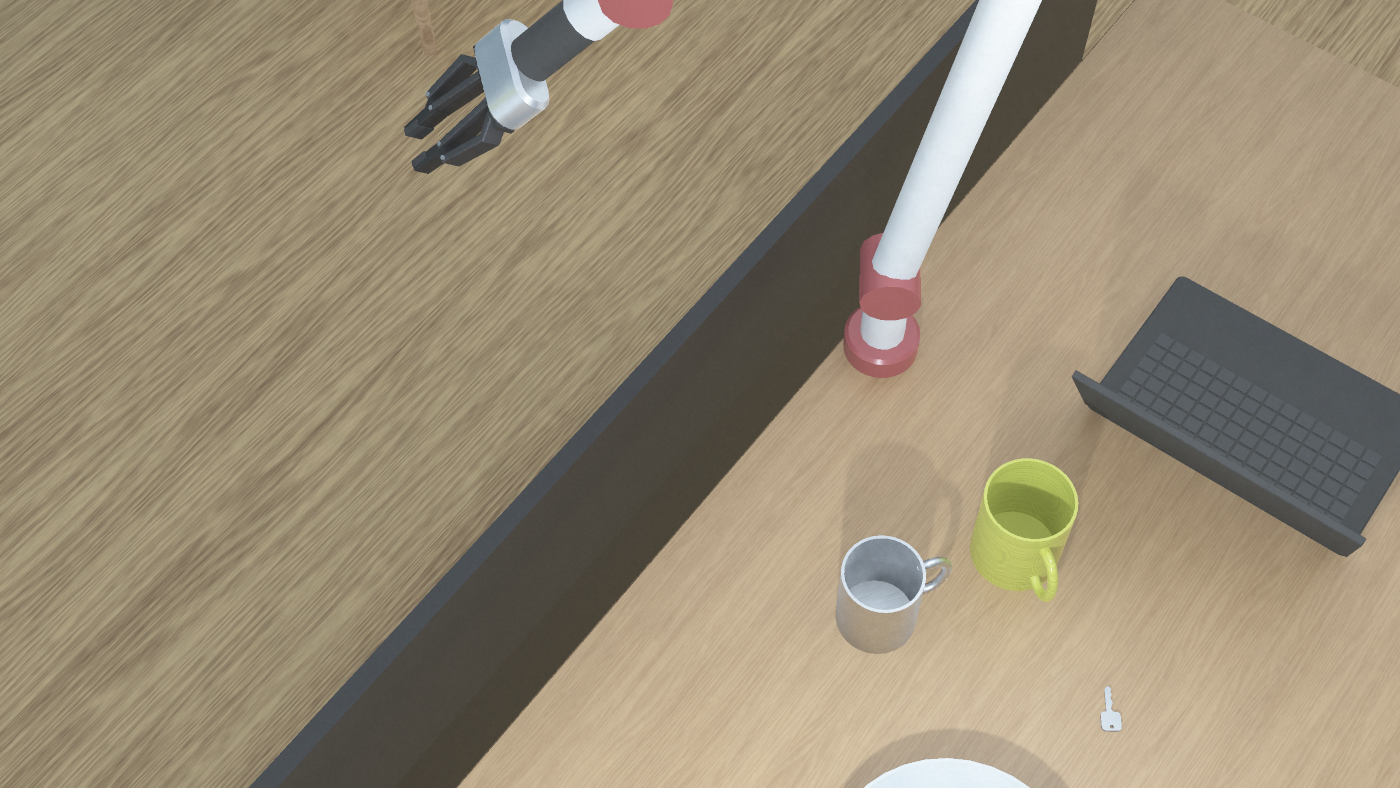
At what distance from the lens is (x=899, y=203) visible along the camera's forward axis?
165.2cm

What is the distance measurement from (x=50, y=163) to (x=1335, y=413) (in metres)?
2.37

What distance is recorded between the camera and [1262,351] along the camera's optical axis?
6.114ft

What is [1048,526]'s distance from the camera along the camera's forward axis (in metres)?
1.76

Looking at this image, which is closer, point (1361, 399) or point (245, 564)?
point (1361, 399)

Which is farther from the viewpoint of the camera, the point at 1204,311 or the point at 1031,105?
the point at 1031,105

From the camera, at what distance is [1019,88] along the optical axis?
2221 millimetres

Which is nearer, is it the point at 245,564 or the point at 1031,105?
the point at 1031,105

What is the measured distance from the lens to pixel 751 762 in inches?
64.84

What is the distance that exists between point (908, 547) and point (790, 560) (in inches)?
6.10

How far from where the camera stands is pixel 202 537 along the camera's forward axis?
9.066 ft

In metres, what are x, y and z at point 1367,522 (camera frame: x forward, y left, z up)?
(1.757, -0.691, -0.133)

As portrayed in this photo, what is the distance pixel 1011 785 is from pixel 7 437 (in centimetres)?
196.2

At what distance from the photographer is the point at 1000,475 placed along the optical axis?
1692 millimetres

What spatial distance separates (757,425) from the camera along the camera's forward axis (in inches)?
81.63

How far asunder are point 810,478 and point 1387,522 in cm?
60.2

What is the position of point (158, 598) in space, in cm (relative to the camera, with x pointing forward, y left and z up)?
(270.9, 86.5, -32.7)
